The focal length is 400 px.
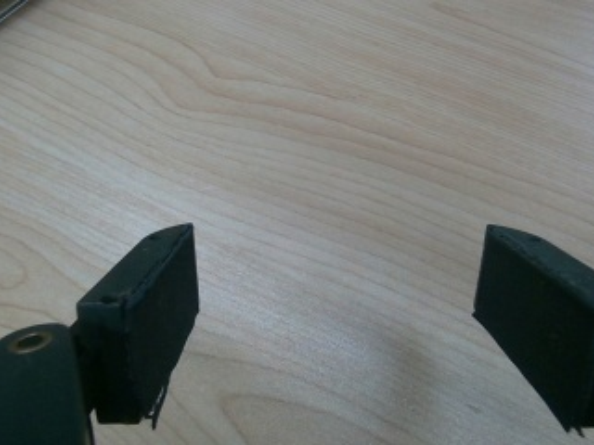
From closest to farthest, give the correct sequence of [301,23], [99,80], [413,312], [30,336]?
[30,336] < [413,312] < [99,80] < [301,23]

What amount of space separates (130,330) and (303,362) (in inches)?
2.99

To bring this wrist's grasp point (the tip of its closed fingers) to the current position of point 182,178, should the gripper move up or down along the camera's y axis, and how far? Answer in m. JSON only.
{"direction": "up", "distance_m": 0.024}

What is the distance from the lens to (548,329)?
2.90 inches

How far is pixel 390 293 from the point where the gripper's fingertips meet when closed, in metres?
0.041

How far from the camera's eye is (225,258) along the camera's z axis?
147 mm

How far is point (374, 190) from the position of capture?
16.2 cm

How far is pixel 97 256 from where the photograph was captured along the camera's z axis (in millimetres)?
147

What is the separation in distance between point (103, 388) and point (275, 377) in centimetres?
6.9

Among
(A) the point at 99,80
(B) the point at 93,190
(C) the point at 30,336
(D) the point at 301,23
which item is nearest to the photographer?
(C) the point at 30,336

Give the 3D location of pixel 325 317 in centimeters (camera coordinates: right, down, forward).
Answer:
(1.0, 3.2, 13.6)

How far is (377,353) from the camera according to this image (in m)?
0.131

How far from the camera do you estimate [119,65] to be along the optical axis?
196 millimetres

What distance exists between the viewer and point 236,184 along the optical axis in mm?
162

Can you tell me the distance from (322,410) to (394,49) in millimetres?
172

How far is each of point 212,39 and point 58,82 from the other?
0.076 metres

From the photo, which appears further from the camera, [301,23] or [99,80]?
[301,23]

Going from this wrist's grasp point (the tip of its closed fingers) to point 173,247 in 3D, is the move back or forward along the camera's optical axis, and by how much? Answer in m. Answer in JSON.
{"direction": "back", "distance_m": 0.028}

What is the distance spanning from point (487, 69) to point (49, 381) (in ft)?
0.703

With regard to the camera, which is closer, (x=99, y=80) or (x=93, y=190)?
(x=93, y=190)

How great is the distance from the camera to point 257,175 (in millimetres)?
165

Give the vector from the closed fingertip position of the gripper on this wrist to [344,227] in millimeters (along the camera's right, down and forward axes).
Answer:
(8, -5, 41)

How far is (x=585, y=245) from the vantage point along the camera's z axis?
150 millimetres

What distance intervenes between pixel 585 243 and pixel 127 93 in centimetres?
20.3

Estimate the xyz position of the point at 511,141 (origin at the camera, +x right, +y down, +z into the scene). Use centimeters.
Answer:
(9.4, -3.5, 17.5)

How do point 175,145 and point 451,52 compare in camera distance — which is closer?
point 175,145

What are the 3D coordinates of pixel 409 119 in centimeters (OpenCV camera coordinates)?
(5.0, -4.6, 18.0)
